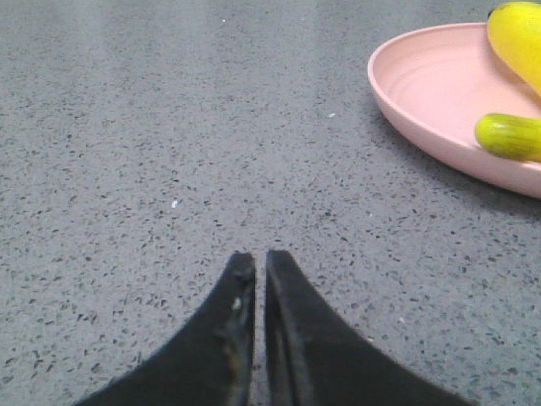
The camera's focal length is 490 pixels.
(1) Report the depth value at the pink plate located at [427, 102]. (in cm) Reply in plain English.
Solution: The range from the camera to the pink plate located at [427, 102] is 29.4 centimetres.
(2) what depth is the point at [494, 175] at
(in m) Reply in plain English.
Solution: Seen from the camera, the point at [494, 175] lies at a depth of 0.208 metres.
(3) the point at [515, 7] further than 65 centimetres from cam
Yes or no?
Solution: No.
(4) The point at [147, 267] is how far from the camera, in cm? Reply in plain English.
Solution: The camera sees the point at [147, 267] at a depth of 18.5 centimetres.
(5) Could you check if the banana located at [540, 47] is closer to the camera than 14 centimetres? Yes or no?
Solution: No.
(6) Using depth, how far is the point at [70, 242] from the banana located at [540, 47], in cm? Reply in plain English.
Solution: The point at [70, 242] and the banana located at [540, 47] are 26.4 centimetres apart.
